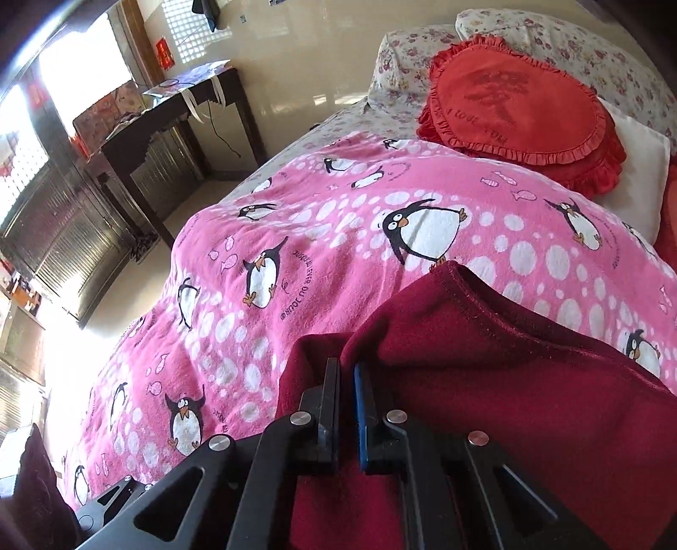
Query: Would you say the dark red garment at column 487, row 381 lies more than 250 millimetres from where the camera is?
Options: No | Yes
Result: No
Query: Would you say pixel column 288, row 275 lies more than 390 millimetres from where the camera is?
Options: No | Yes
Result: No
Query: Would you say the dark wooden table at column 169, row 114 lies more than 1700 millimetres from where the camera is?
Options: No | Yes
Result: No
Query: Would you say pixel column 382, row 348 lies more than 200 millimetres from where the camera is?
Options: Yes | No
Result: No
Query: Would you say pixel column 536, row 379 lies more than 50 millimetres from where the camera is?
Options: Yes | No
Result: Yes
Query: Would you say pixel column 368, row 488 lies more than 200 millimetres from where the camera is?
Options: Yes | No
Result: No
